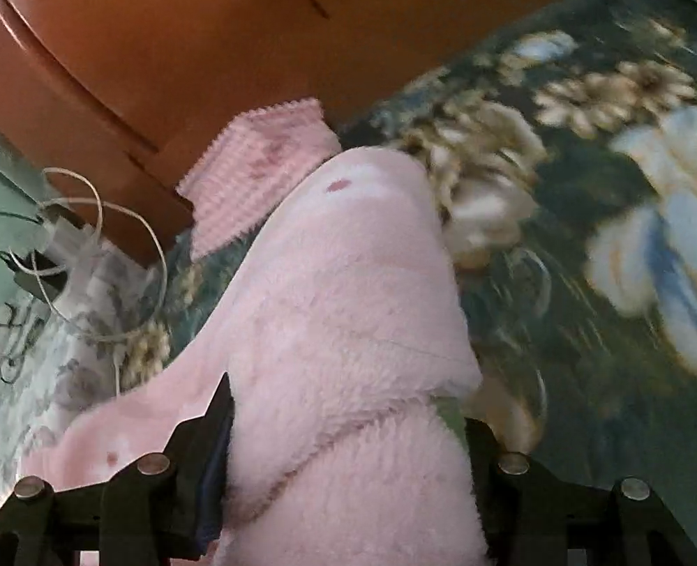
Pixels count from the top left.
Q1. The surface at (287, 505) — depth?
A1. 7.7 cm from the camera.

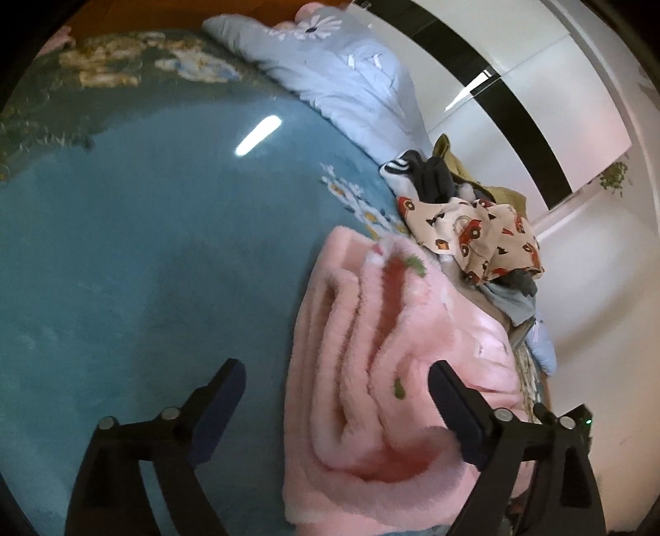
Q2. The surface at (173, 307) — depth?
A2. 13.0 cm from the camera.

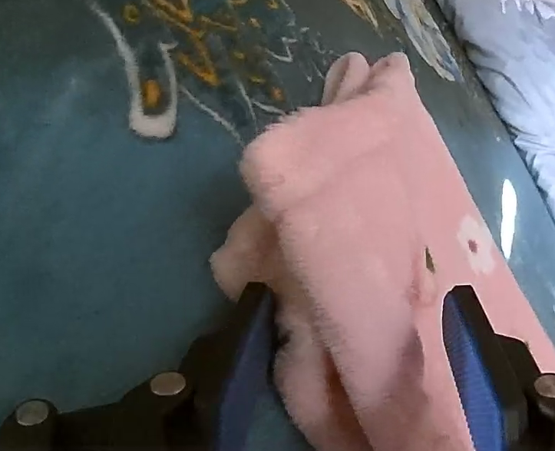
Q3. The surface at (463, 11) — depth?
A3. 67.1 cm from the camera.

